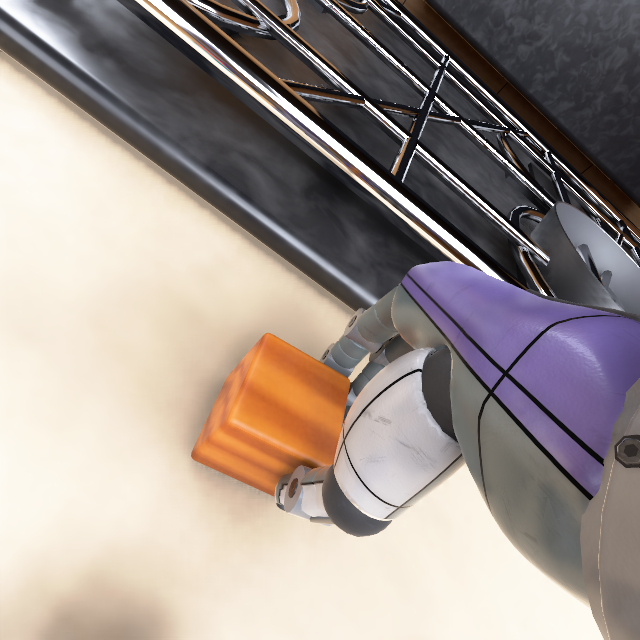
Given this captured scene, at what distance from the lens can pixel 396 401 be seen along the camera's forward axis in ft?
0.293

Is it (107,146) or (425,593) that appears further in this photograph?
(107,146)

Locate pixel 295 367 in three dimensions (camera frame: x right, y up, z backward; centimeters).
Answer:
(-1.1, -2.1, -17.0)

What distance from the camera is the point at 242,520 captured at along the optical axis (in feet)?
0.566

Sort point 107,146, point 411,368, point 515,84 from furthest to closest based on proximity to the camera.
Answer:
point 515,84 → point 107,146 → point 411,368

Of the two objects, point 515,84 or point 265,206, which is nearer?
point 265,206

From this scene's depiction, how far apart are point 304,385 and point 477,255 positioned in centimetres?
20.4

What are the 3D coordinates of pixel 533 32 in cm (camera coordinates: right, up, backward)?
(53.3, 71.8, -96.5)

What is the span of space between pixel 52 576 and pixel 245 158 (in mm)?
253

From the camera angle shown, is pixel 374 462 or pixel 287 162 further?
pixel 287 162

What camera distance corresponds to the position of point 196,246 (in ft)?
0.796

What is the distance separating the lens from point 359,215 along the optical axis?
0.322 m

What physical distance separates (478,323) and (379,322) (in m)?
0.077

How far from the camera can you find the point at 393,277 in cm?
30.0

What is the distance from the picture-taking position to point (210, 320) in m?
0.219

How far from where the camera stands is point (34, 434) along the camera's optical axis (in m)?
0.149

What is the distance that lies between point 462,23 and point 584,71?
0.333m

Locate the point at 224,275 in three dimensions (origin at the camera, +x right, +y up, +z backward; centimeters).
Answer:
(-6.0, 2.8, -24.2)

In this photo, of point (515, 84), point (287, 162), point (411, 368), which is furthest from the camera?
point (515, 84)

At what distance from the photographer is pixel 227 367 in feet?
0.686

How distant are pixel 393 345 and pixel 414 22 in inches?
33.96

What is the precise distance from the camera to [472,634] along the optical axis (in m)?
0.203

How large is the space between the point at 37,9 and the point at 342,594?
377 mm
